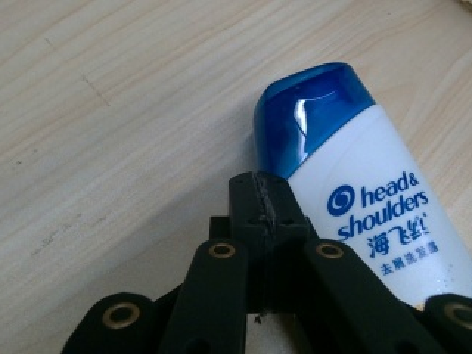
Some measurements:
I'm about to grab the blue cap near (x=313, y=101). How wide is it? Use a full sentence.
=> To grasp the blue cap near (x=313, y=101), the gripper must open about 2.9cm.
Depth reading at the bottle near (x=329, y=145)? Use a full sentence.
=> Along the camera's viewing axis, the bottle near (x=329, y=145) is 10.7cm out.
